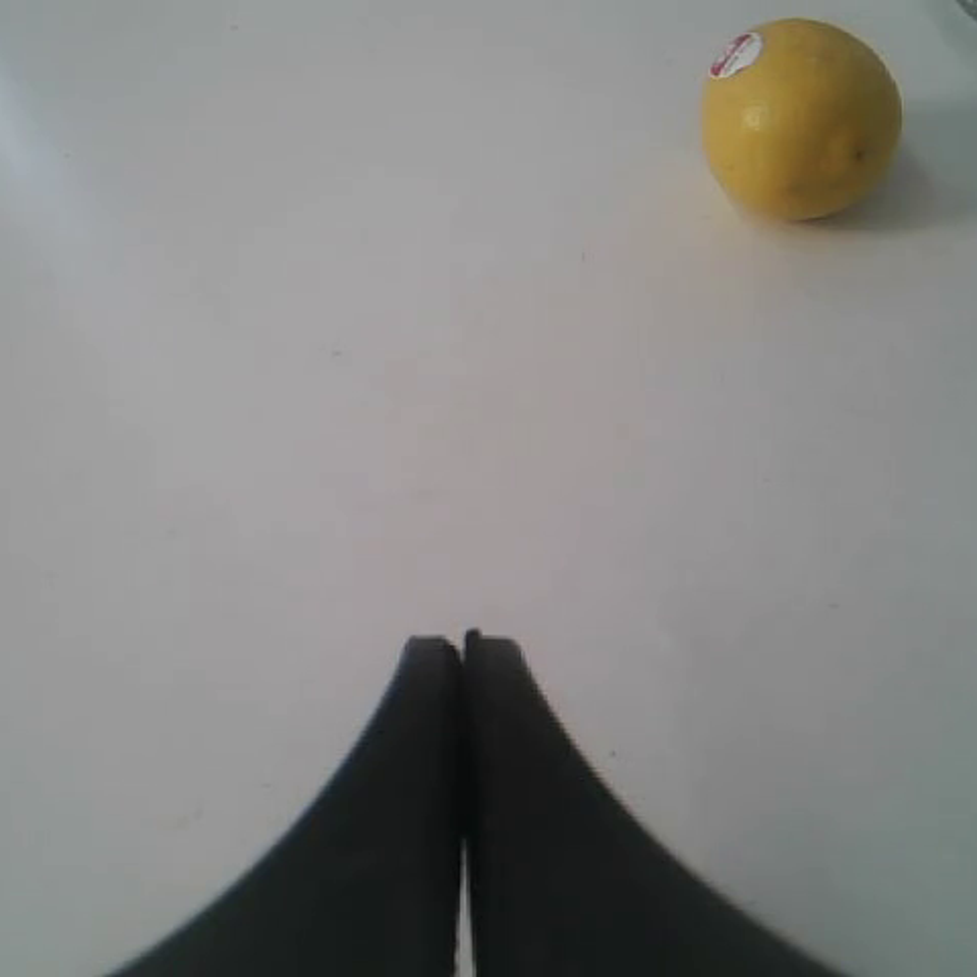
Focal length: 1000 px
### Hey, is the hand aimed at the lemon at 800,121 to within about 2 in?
no

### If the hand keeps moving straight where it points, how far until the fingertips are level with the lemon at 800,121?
7.9 in

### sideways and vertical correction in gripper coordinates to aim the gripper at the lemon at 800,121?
3.9 in to the right; 2.2 in up

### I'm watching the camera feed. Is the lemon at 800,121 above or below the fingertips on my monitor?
above

